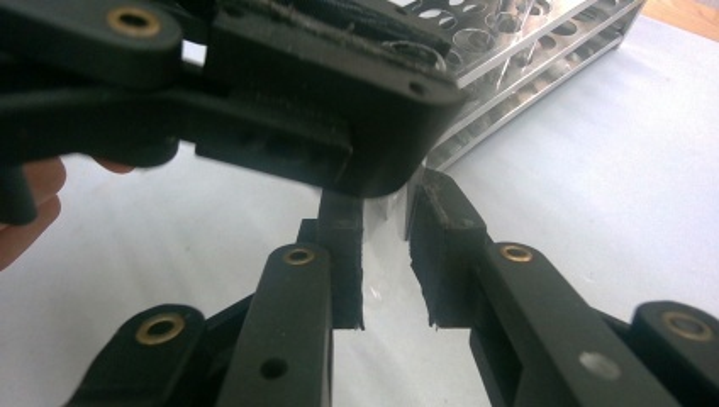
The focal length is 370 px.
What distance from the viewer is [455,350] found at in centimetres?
16.4

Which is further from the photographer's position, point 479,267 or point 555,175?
point 555,175

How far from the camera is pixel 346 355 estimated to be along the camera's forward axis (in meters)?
0.164

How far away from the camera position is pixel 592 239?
0.192 m

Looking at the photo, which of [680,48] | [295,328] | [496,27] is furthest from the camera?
[680,48]

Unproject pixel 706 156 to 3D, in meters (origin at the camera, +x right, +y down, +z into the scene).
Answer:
(0.210, -0.028, 0.221)

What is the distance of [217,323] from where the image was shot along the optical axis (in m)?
0.067

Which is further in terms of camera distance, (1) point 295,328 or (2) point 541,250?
(2) point 541,250

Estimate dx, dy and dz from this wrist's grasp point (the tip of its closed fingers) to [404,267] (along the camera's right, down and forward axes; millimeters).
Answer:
(14, 26, 75)

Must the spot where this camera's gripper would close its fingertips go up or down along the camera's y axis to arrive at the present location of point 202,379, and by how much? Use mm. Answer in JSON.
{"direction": "down", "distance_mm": 21}

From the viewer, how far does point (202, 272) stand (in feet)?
0.620

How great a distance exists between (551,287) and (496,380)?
0.068 ft

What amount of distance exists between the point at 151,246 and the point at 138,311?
0.036 metres

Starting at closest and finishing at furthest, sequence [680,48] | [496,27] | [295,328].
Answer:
[295,328]
[496,27]
[680,48]

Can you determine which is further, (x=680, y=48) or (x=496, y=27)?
(x=680, y=48)

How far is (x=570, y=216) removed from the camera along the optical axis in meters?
0.201

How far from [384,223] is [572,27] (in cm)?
17.0

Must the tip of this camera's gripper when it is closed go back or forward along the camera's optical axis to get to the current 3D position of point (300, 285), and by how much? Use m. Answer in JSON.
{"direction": "back", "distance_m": 0.047}

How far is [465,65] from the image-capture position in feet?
0.535

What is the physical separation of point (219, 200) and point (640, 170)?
249 mm

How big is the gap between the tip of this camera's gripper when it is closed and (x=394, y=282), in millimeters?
78

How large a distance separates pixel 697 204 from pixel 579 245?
3.02 inches

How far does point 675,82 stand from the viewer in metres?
0.260

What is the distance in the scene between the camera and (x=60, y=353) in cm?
16.8

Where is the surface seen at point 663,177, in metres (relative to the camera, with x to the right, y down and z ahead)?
(0.178, -0.015, 0.214)

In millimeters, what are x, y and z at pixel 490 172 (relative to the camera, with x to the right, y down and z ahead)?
(79, -19, 221)
